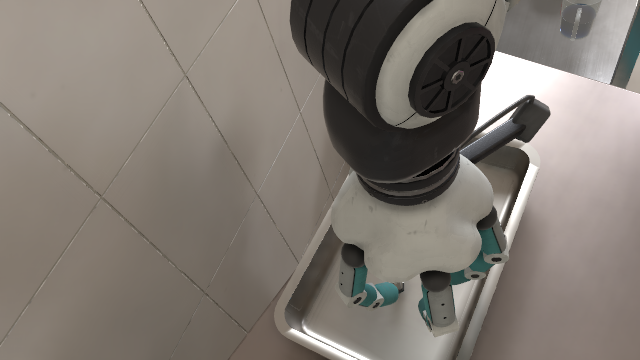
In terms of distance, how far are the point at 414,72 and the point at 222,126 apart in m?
0.623

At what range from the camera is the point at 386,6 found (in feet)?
0.592

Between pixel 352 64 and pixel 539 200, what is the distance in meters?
0.403

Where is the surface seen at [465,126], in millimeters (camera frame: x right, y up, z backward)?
(69, 26, -246)

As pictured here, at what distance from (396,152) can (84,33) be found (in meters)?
0.425

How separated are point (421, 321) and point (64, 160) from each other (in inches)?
15.60

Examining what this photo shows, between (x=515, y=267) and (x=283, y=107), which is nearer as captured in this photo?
(x=515, y=267)

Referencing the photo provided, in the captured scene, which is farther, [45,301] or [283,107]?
[283,107]

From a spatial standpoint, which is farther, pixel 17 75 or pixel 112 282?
pixel 112 282

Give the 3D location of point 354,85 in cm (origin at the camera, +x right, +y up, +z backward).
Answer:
(1.3, 3.6, -19.7)

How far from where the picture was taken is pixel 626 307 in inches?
17.94

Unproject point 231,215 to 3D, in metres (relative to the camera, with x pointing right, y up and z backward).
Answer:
(-0.148, -0.059, -0.861)

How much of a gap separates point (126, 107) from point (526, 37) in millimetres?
1291

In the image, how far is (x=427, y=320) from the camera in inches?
14.57

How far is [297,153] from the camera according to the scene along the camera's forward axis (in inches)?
40.94

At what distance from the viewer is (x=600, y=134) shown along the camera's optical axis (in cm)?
55.6

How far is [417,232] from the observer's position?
292mm

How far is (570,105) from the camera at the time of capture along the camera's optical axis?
58.4 centimetres

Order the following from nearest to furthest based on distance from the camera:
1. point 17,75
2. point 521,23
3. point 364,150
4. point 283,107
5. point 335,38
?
point 335,38
point 364,150
point 17,75
point 283,107
point 521,23

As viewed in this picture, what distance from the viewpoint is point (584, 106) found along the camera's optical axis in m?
0.580

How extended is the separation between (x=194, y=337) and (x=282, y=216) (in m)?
0.300

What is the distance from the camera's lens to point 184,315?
799mm

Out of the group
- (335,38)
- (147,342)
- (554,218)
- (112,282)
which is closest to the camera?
(335,38)
